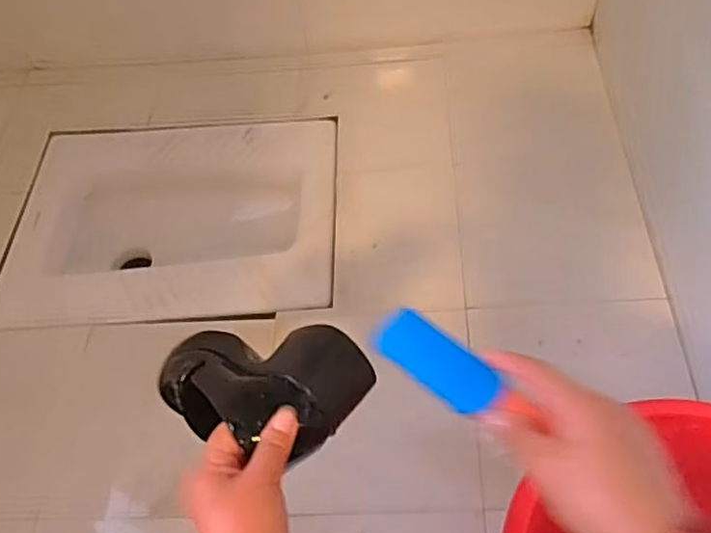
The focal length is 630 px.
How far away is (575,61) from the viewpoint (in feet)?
4.205

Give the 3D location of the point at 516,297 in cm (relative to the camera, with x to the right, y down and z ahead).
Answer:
(25.5, 4.9, 98.9)

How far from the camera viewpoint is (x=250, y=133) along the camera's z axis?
4.208ft

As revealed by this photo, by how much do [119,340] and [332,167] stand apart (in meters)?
0.485

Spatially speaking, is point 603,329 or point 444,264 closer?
point 603,329

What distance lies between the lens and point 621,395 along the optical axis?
886 millimetres

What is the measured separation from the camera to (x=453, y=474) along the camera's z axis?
811 mm

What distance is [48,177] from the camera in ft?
4.111

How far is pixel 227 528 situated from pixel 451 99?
1.037 metres

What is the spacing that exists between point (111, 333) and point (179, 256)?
1.172 ft

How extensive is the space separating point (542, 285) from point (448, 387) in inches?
25.38

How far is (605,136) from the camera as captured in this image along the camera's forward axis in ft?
3.782

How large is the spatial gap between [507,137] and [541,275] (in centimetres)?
31.6

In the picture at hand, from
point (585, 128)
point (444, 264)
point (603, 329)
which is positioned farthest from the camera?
point (585, 128)

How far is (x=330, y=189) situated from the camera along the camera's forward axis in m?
1.163

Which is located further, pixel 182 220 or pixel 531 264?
pixel 182 220

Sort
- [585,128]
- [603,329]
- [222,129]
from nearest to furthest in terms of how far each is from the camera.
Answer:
[603,329], [585,128], [222,129]

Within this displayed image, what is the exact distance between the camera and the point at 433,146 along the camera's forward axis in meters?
1.192

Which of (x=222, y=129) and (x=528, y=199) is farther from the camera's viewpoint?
(x=222, y=129)

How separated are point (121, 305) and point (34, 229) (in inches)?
10.49

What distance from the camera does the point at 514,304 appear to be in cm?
98.3

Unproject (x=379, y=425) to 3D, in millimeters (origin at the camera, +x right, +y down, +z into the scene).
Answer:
(34, 219, 866)

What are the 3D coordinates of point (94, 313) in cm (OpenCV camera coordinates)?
(-43.4, 7.9, 106.8)
